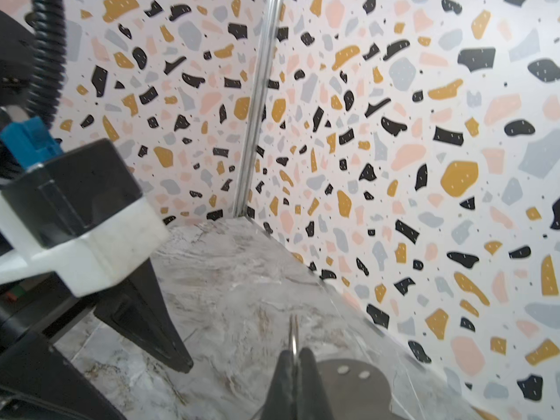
In this image, which is closer: pixel x=149, y=188 or pixel x=49, y=354?
pixel x=49, y=354
If you measured straight from pixel x=49, y=354 to pixel x=296, y=405 with a ruler, what would you get? Round it.
13 centimetres
Which sits in front relative to the camera, pixel x=336, y=291 or pixel x=488, y=358?
pixel x=488, y=358
Would pixel x=509, y=67 be more than 80 centimetres from the camera in this shot?
nope
Range to pixel x=296, y=405? Round it.
7 centimetres
